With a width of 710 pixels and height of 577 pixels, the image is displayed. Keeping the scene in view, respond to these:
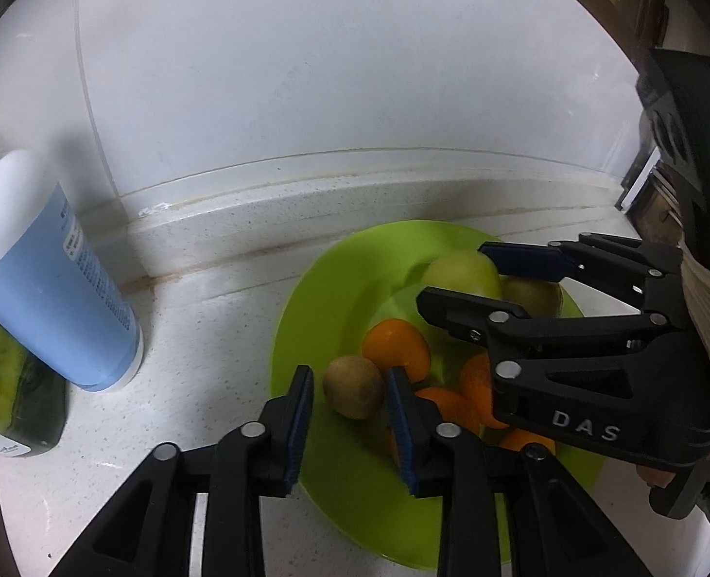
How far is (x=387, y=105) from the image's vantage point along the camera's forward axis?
0.163m

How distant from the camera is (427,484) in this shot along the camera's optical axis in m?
0.061

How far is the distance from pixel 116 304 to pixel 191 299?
6.0cm

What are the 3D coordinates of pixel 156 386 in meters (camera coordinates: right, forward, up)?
(-0.110, 0.132, -0.053)

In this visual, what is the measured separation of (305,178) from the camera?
0.182 meters

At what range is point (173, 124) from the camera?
120mm

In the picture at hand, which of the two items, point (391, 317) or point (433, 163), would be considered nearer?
point (391, 317)

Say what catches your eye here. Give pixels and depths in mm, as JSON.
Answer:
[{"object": "speckled white counter", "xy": [207, 308], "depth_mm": 168}, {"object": "small brown kiwi", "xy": [354, 386], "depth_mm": 105}]

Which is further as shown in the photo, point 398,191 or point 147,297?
point 398,191

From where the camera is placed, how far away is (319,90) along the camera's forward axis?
0.141 metres

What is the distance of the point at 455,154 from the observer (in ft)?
0.704

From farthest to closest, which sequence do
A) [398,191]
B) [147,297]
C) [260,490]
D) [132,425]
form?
[398,191]
[147,297]
[132,425]
[260,490]

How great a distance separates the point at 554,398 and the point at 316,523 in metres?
0.114

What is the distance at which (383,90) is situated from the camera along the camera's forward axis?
6.03 inches

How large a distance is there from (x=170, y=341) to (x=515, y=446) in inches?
7.58

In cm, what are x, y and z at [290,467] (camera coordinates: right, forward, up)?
(-1.7, 6.6, -4.6)

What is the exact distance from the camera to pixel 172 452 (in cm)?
6.0

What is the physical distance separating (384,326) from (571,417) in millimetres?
94
